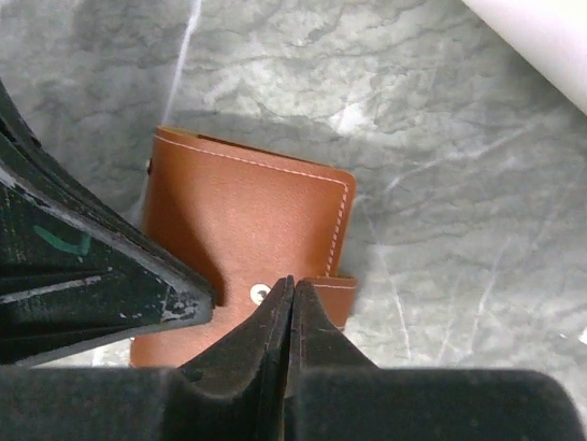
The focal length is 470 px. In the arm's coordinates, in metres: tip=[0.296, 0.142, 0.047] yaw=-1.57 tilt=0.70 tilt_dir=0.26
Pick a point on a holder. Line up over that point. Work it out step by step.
Holder: at (247, 217)
Spot straight below the gripper: (309, 271)
Offset right in the picture ~ -0.023 m
Offset up in the picture ~ 0.020 m
Picture right, in the arm's axes = (cos(yaw), sin(yaw)) = (cos(-1.57), sin(-1.57)) = (0.001, -1.000)
Picture up, in the arm's axes = (-sin(yaw), cos(yaw)) = (1.000, 0.001)
Move = offset right * picture right + offset up * picture up = -0.023 * (0.001, -1.000) + 0.020 * (1.000, 0.001) = (0.020, 0.023) m
Goal = tip + move = (0.296, 0.142) + (0.020, 0.023) = (0.316, 0.165) m
Distance to move = sqrt(0.020**2 + 0.023**2) = 0.030 m
Lined up already (within 0.02 m)? 0.030 >= 0.02, so no
